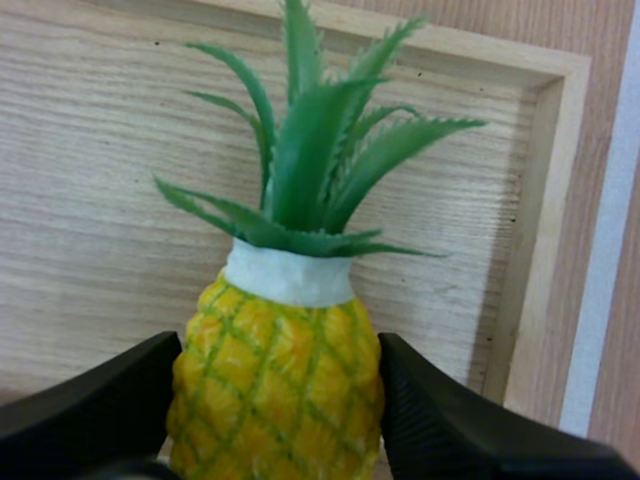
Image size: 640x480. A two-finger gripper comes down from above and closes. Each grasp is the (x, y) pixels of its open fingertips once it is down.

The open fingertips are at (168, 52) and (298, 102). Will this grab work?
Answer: Yes

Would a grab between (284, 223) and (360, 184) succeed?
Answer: No

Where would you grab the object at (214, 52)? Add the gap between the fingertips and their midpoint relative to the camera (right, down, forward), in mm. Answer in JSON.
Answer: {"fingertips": [[198, 96], [256, 39]], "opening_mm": 27, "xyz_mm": [-32, -59, 129]}

